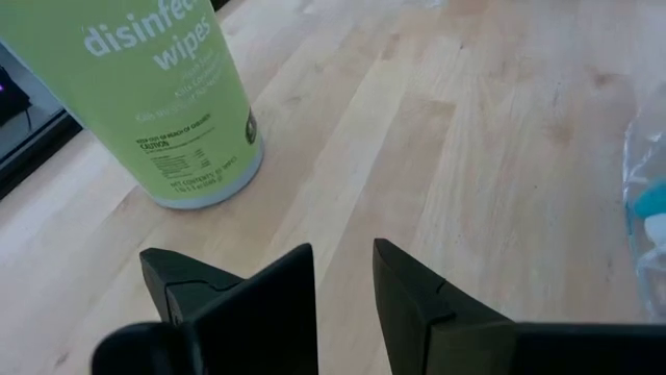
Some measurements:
Would the point at (118, 95) be more than 26 centimeters from the camera in this shot? Yes or no?
Answer: no
please estimate depth for the point at (147, 145)
Answer: 21 centimeters
Please report the distance between the lens and the point at (548, 269).
Answer: 21 centimeters
How far back from the lens is the point at (172, 286)?
Answer: 7 centimeters
depth of the point at (521, 216)
Answer: 24 centimeters
